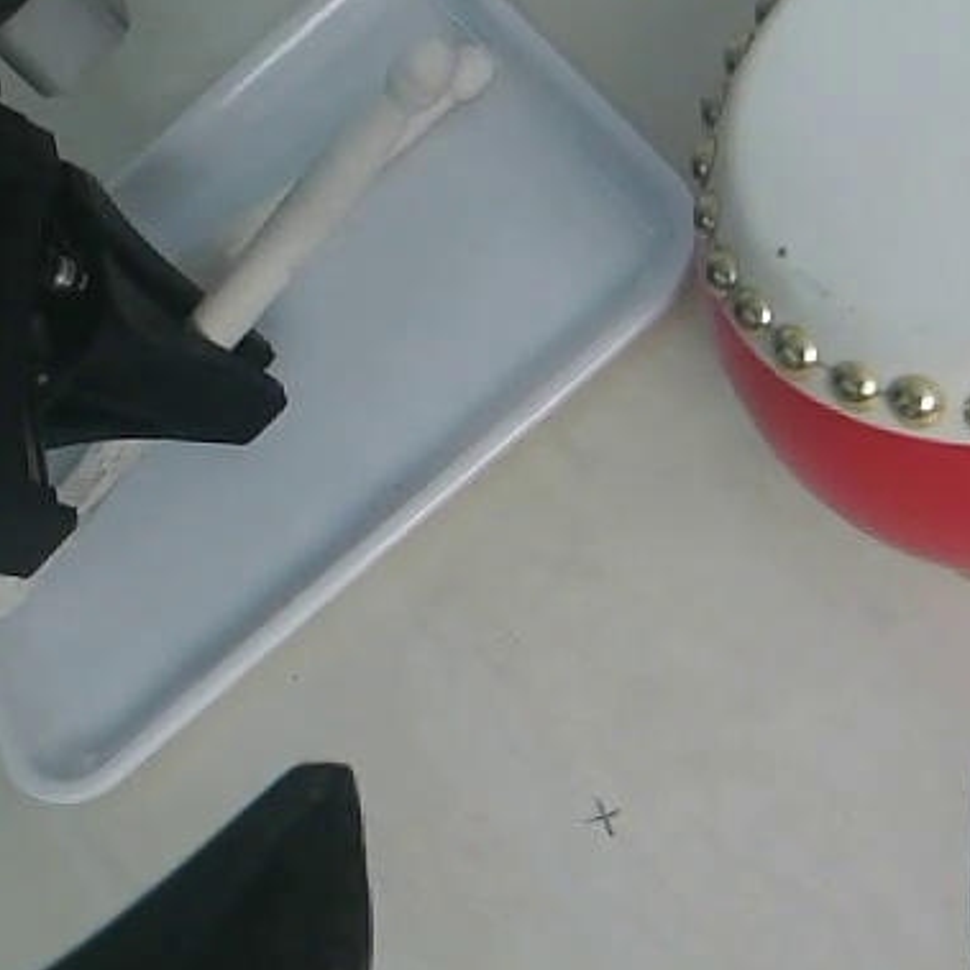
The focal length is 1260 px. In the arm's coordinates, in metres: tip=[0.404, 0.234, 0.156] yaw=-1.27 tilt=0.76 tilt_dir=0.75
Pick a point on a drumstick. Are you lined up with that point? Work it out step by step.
Drumstick: at (438, 78)
Spot straight below the gripper: (945, 883)
Offset right in the image ≈ -0.142 m
Offset up in the image ≈ 0.243 m
Image right, in the arm's axes = (cos(yaw), sin(yaw)) = (cos(-1.27), sin(-1.27)) = (0.296, -0.955)
Image up, in the arm's axes = (-sin(yaw), cos(yaw)) = (0.955, 0.296)
Move = offset right · image right + offset up · image up = -0.142 · (0.296, -0.955) + 0.243 · (0.955, 0.296) = (0.190, 0.208) m
New position = tip + move = (0.404, 0.234) + (0.190, 0.208) = (0.594, 0.442) m
Length of the move = √(0.190² + 0.208²) = 0.282 m
Lined up (within 0.02 m)? 0.282 ≥ 0.02, so no
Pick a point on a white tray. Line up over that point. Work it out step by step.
White tray: at (513, 252)
Spot straight below the gripper: (945, 883)
Offset right in the image ≈ -0.117 m
Offset up in the image ≈ 0.180 m
Image right, in the arm's axes = (cos(yaw), sin(yaw)) = (cos(-1.27), sin(-1.27)) = (0.296, -0.955)
Image up, in the arm's axes = (-sin(yaw), cos(yaw)) = (0.955, 0.296)
Move = offset right · image right + offset up · image up = -0.117 · (0.296, -0.955) + 0.180 · (0.955, 0.296) = (0.137, 0.165) m
New position = tip + move = (0.404, 0.234) + (0.137, 0.165) = (0.541, 0.399) m
Length of the move = √(0.137² + 0.165²) = 0.214 m
Lined up to begin with (within 0.02 m)? 0.214 ≥ 0.02, so no
